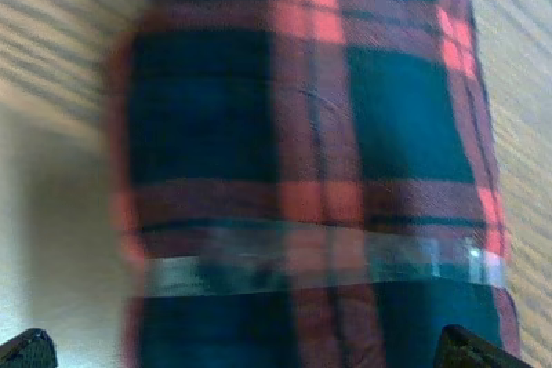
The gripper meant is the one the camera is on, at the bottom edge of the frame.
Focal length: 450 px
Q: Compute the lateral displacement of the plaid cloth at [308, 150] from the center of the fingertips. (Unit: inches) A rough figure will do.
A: 1 to the right
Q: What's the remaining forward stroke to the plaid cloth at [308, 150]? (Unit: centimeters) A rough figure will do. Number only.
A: 7
